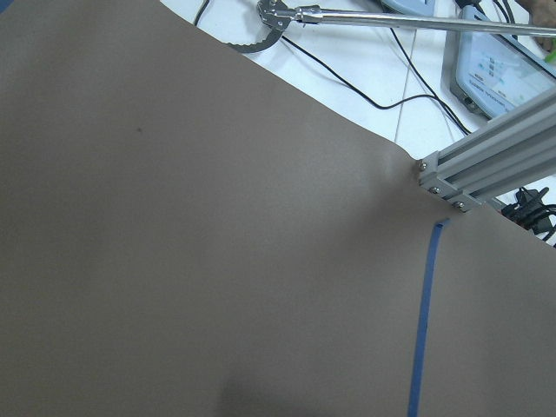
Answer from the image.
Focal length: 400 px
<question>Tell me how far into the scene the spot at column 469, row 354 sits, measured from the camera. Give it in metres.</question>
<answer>0.359 m</answer>
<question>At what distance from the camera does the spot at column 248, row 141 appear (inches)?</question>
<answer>13.0 in</answer>
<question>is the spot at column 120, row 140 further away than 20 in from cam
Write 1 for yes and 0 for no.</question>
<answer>0</answer>
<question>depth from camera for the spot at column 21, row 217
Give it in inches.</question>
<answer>9.5 in</answer>
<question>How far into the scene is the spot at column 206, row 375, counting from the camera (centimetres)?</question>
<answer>25.7 cm</answer>
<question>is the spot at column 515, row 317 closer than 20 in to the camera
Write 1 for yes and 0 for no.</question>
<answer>1</answer>
